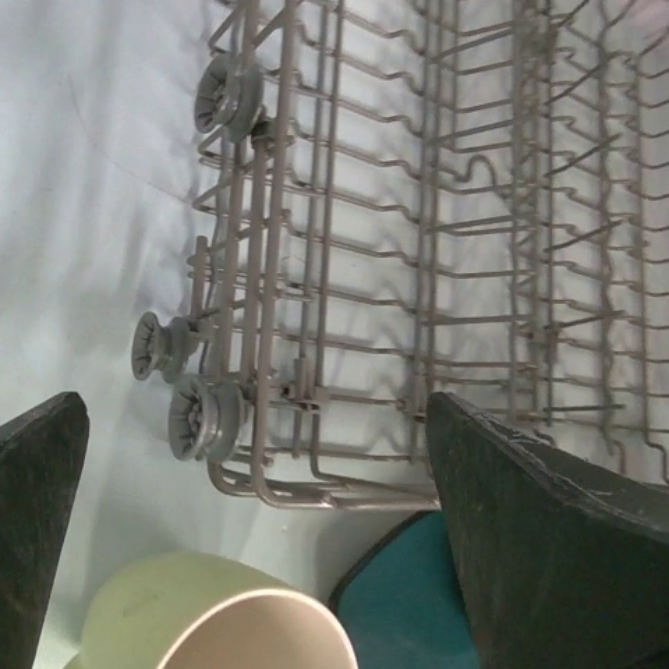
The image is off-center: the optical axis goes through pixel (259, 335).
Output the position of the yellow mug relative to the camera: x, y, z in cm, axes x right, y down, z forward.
(-2.1, 8.5, 18.3)
